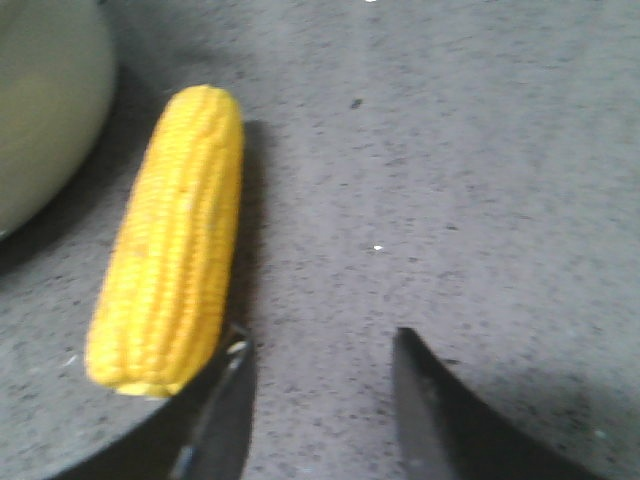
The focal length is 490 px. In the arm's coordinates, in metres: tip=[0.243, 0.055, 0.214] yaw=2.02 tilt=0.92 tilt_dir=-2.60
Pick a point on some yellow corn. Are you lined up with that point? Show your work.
Yellow corn: at (156, 324)
Going straight down, the gripper lands at: (360, 435)
Offset right in the picture ≈ -0.072 m
Offset up in the picture ≈ 0.036 m
Picture right, in the arm's axes = (cos(yaw), sin(yaw)) = (cos(2.02), sin(2.02)) = (-0.434, 0.901)
Picture up, in the arm's axes = (-sin(yaw), cos(yaw)) = (-0.901, -0.434)
Move = offset right × picture right + offset up × picture up = -0.072 × (-0.434, 0.901) + 0.036 × (-0.901, -0.434) = (-0.001, -0.080) m
New position = tip + move = (0.243, 0.055) + (-0.001, -0.080) = (0.242, -0.025) m
Distance to move = √((-0.001)² + (-0.080)²) = 0.080 m
Lined up (within 0.02 m)? 0.080 ≥ 0.02, so no
